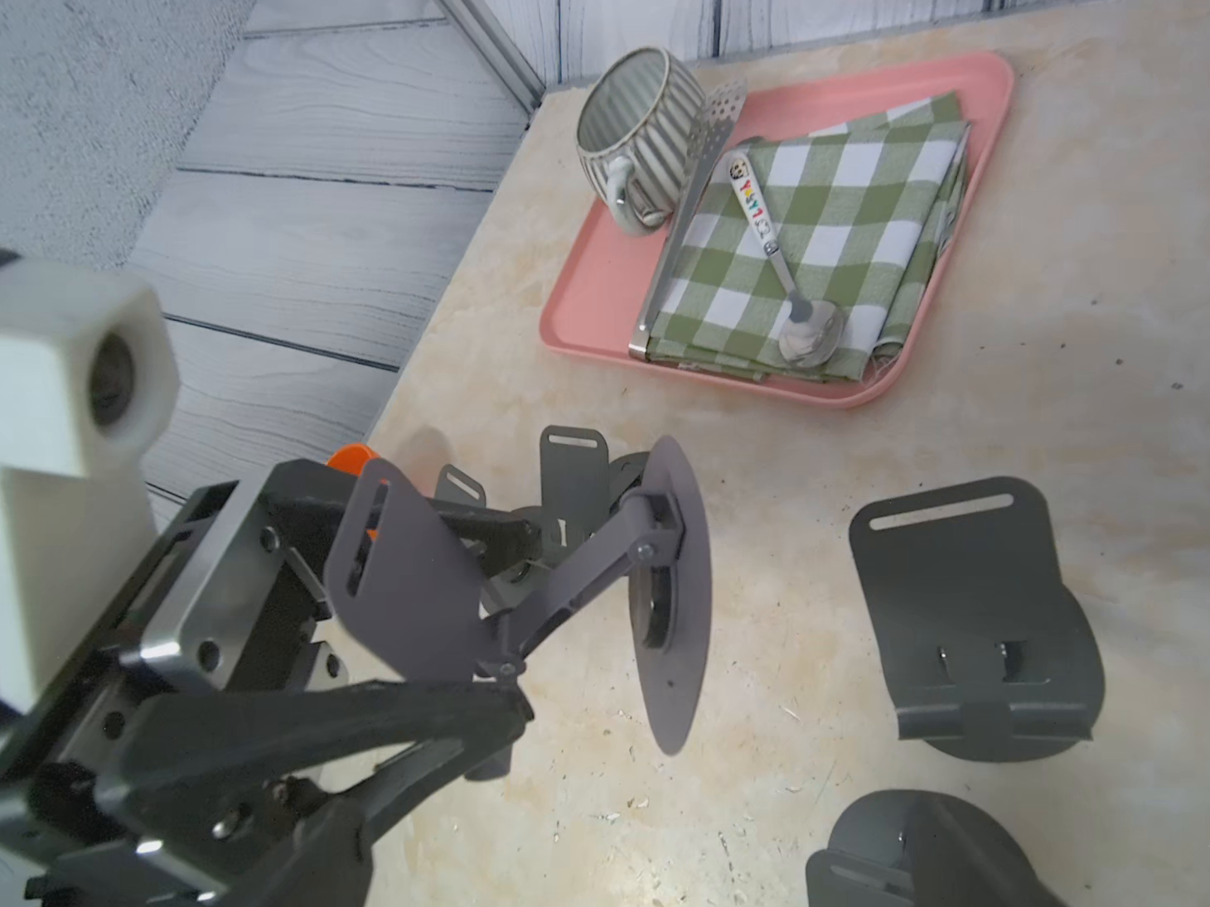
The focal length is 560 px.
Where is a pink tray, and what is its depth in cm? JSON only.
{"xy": [597, 296], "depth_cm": 46.9}
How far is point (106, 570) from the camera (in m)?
0.128
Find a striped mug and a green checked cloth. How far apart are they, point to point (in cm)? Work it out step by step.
Striped mug: at (619, 106), depth ≈ 42.2 cm
Green checked cloth: at (862, 185), depth ≈ 34.2 cm
Offset in the image plane ≈ 18.1 cm
Depth offset = 42.2 - 34.2 = 8.0 cm
Straight-line distance = √(offset in the image plane² + depth offset²) = √(18.1² + 8.0²) = 19.8 cm
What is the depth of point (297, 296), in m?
0.598
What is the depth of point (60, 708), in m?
0.115
